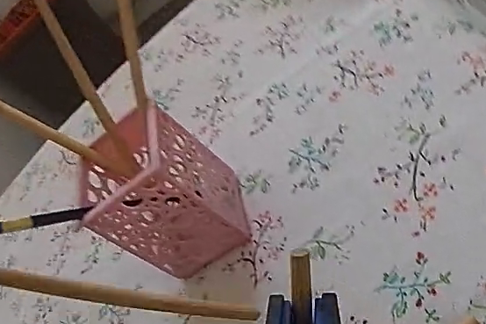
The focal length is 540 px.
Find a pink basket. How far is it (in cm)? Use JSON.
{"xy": [178, 212], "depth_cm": 34.2}
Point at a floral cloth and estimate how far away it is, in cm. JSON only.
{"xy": [446, 176], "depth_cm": 32.4}
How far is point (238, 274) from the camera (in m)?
0.370
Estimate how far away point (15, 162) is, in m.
0.996
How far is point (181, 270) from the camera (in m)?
0.387
